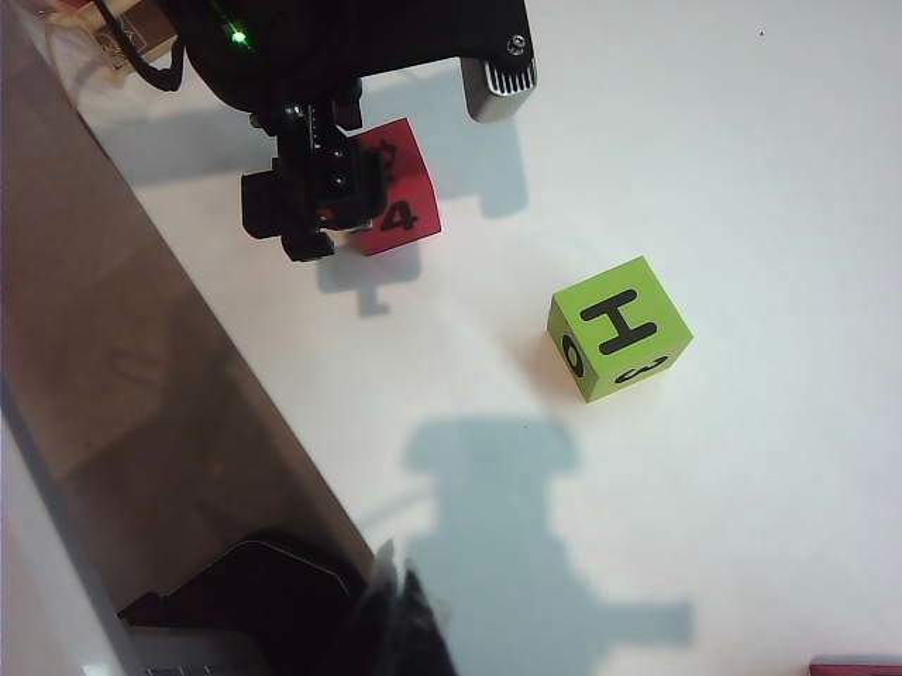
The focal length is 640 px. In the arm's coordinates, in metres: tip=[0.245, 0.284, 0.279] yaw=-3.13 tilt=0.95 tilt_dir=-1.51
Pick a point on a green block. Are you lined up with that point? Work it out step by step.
Green block: at (618, 331)
Going straight down, the gripper lands at: (476, 602)
Error right in the picture: about 0.071 m
Error up in the picture: about 0.125 m
Picture right, in the arm's axes = (cos(yaw), sin(yaw)) = (cos(-3.13), sin(-3.13)) = (-1.000, -0.012)
Picture up, in the arm's axes = (-sin(yaw), cos(yaw)) = (0.012, -1.000)
Move = error right * picture right + error up * picture up = 0.071 * (-1.000, -0.012) + 0.125 * (0.012, -1.000) = (-0.069, -0.126) m
New position = tip + move = (0.245, 0.284) + (-0.069, -0.126) = (0.176, 0.158) m
Distance to move = sqrt((-0.069)^2 + (-0.126)^2) = 0.144 m
Lined up (within 0.02 m)? 0.144 >= 0.02, so no
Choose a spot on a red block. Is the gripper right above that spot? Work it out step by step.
Red block: at (409, 218)
Going straight down, the gripper lands at: (476, 602)
Error right in the picture: about -0.041 m
Error up in the picture: about 0.205 m
Picture right, in the arm's axes = (cos(yaw), sin(yaw)) = (cos(-3.13), sin(-3.13)) = (-1.000, -0.012)
Picture up, in the arm's axes = (-sin(yaw), cos(yaw)) = (0.012, -1.000)
Move = error right * picture right + error up * picture up = -0.041 * (-1.000, -0.012) + 0.205 * (0.012, -1.000) = (0.043, -0.205) m
New position = tip + move = (0.245, 0.284) + (0.043, -0.205) = (0.288, 0.079) m
Distance to move = sqrt(0.043^2 + (-0.205)^2) = 0.209 m
Lined up (within 0.02 m)? 0.209 >= 0.02, so no
